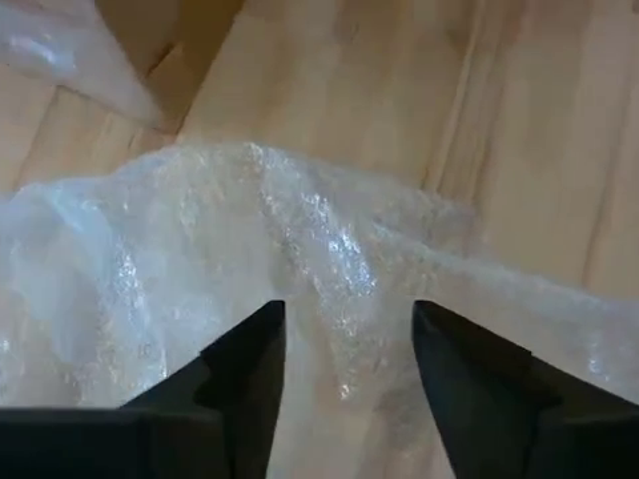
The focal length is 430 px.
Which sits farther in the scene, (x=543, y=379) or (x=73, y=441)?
(x=543, y=379)

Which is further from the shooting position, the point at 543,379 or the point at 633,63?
the point at 633,63

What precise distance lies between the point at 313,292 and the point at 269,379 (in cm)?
22.3

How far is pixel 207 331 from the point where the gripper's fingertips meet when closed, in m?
0.209

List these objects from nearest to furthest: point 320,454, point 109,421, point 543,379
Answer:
1. point 109,421
2. point 543,379
3. point 320,454

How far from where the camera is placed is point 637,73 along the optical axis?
1.201 ft

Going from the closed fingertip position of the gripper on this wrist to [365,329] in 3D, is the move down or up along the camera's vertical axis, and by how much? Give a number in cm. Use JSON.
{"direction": "down", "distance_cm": 4.4}

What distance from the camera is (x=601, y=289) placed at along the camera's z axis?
331 millimetres

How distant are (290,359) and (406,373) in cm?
8.3

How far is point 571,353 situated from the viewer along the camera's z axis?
0.320 meters

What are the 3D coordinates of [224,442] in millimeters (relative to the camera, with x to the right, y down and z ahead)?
(-12, 27, 56)

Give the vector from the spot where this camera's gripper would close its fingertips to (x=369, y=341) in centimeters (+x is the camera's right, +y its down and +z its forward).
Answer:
(2.7, 5.2, 19.6)

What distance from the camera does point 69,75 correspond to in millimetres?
299

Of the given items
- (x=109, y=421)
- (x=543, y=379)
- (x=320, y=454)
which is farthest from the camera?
(x=320, y=454)

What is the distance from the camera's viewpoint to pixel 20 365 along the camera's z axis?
279 mm

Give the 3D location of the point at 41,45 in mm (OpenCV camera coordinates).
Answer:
(-184, -128, 279)

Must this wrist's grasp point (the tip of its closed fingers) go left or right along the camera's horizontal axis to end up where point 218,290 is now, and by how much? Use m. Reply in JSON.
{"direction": "left", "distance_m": 0.079}

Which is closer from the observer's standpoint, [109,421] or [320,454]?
[109,421]

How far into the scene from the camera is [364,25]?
34.8 cm

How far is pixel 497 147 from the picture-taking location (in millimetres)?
341

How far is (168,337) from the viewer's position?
292 millimetres

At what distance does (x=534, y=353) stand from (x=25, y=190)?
0.384m

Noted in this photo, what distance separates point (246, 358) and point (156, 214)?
25.7 centimetres

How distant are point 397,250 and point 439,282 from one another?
39mm

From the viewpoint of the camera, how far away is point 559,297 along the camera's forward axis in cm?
32.6

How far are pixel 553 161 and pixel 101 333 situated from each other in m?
0.362

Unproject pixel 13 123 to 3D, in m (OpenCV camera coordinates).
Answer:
(-0.221, -0.084, 0.305)
